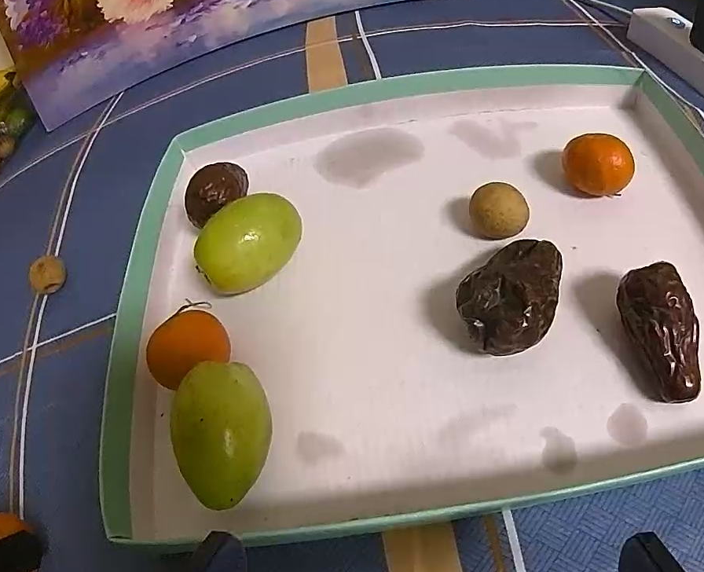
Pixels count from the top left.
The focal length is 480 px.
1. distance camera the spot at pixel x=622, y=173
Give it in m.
0.197
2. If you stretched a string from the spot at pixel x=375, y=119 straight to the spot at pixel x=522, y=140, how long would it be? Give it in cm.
8.4
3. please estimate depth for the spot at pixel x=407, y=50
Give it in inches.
12.9
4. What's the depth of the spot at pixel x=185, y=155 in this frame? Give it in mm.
280
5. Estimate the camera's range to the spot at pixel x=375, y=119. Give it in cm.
27.6
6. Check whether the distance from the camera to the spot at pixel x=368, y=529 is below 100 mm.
No.
